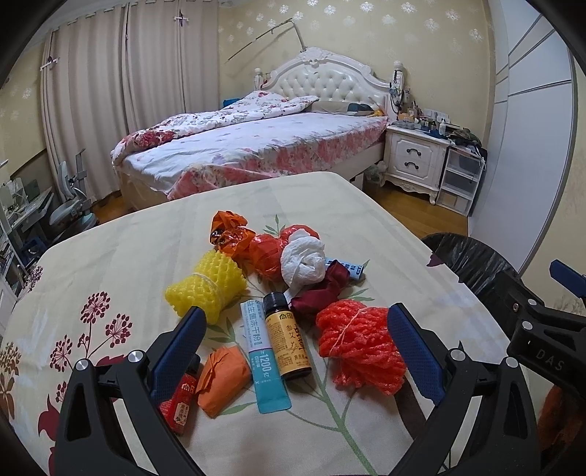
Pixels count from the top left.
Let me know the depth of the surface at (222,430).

11.4 cm

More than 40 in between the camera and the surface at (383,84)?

yes

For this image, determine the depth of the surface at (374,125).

140.9 cm

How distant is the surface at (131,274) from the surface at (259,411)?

23.6 cm

